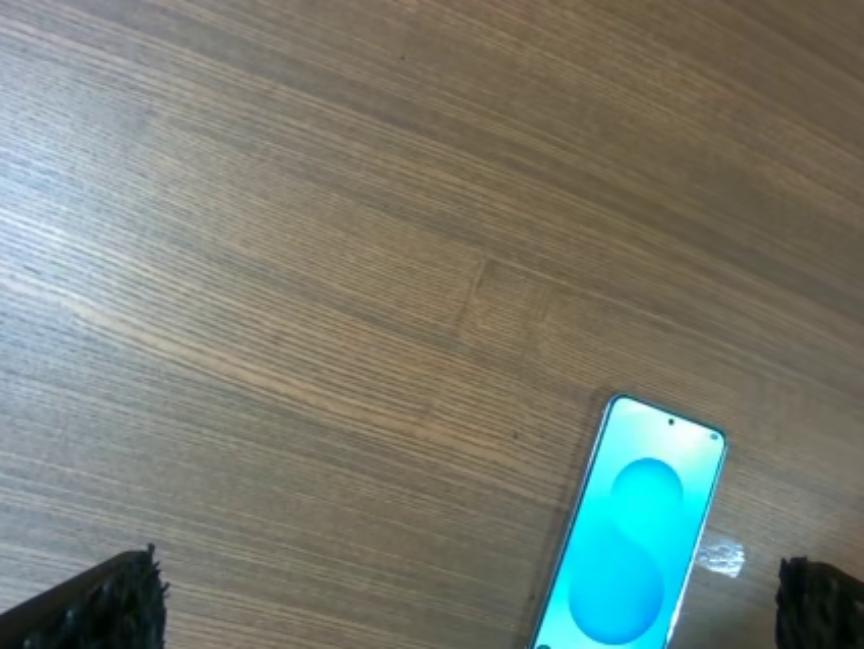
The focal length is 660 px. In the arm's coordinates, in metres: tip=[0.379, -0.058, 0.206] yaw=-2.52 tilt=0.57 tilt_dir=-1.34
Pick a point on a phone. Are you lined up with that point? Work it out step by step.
Phone: at (610, 613)
Where the gripper would land: (368, 461)
Error right in the picture ≈ 0.120 m
Error up in the picture ≈ -0.077 m
Picture right, in the arm's axes = (cos(yaw), sin(yaw)) = (cos(-2.52), sin(-2.52)) = (-0.813, -0.582)
Picture up, in the arm's axes = (-sin(yaw), cos(yaw)) = (0.582, -0.813)
Move = error right × picture right + error up × picture up = 0.120 × (-0.813, -0.582) + (-0.077) × (0.582, -0.813) = (-0.142, -0.007) m
Goal = tip + move = (0.379, -0.058) + (-0.142, -0.007) = (0.237, -0.065) m
Length of the move = √((-0.142)² + (-0.007)²) = 0.142 m
Lined up (within 0.02 m)? 0.142 ≥ 0.02, so no
